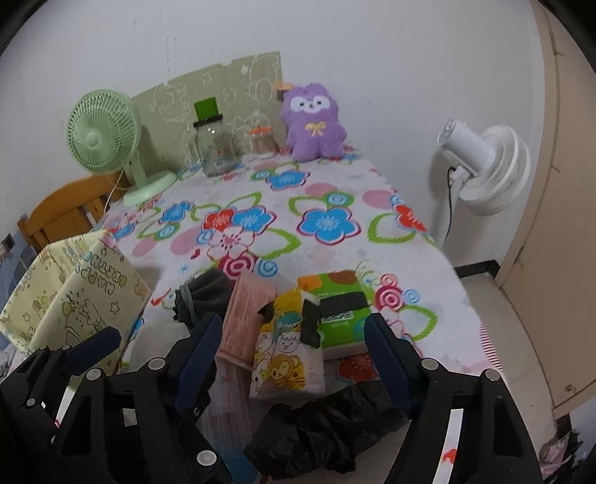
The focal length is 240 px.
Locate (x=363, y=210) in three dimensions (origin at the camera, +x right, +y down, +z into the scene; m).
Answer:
(0.091, -0.044, 0.317)

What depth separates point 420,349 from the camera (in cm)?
15.5

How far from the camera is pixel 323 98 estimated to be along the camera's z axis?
0.48 m

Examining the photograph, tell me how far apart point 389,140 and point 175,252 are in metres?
0.63

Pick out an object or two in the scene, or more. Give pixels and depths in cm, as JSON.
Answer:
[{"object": "pink packet", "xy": [245, 318], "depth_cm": 17.6}, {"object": "green tissue pack", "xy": [341, 310], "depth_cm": 16.8}, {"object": "white floor fan", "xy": [486, 169], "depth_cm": 45.1}, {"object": "black plastic bag", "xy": [325, 425], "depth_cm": 10.0}, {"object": "yellow cartoon tissue pack", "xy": [287, 349], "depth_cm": 13.0}]

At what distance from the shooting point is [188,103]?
20.54 inches

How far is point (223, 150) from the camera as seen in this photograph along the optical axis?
0.49 metres

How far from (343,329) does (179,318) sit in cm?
13.7

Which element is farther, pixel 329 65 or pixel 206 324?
pixel 329 65

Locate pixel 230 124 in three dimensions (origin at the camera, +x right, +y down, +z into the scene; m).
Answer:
(-0.184, -0.326, 0.575)

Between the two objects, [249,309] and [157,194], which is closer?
[249,309]

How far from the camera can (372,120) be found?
58.1cm

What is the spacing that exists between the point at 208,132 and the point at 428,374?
1.793 feet

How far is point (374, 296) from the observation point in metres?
0.20

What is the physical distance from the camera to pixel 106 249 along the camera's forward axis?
0.18m

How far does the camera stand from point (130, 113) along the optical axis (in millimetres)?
349

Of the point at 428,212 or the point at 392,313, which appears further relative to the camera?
the point at 428,212

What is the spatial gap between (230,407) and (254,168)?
0.48m
